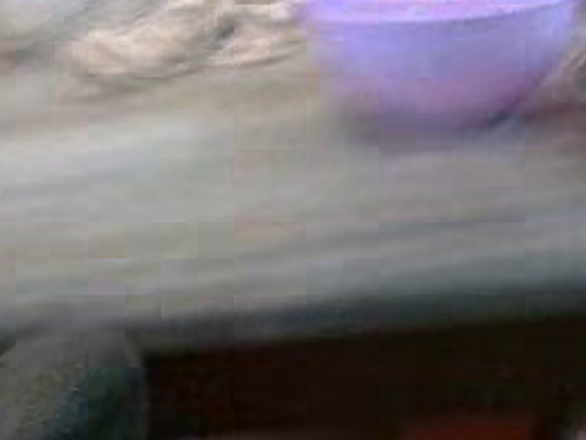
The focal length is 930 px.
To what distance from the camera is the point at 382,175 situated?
0.409 metres

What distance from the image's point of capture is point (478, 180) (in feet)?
1.284

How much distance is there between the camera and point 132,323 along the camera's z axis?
12.85 inches

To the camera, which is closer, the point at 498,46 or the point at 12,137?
the point at 498,46

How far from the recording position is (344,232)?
14.17 inches

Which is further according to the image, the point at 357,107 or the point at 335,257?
the point at 357,107

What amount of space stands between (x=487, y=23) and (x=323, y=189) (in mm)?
100

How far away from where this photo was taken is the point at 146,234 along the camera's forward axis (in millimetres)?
378

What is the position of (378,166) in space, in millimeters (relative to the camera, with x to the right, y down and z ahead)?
(39, -24, 418)

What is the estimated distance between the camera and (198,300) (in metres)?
0.326

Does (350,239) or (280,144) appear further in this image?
(280,144)

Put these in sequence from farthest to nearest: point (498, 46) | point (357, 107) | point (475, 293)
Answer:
point (357, 107) → point (498, 46) → point (475, 293)

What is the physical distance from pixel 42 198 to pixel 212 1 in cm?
28.1

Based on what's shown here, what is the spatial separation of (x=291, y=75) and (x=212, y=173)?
158 millimetres

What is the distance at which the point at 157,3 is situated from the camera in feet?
2.270

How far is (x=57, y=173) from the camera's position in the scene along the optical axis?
0.459 m

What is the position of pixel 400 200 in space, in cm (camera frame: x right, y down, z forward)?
(4.5, -0.8, 38.1)

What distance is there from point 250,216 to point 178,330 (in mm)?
72

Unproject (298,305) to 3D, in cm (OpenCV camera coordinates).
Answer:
(0.2, 3.0, 32.2)

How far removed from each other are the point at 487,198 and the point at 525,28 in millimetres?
87

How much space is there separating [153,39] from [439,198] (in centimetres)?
31.5

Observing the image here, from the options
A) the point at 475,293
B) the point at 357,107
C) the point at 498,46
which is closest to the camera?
the point at 475,293

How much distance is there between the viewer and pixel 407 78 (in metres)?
0.423
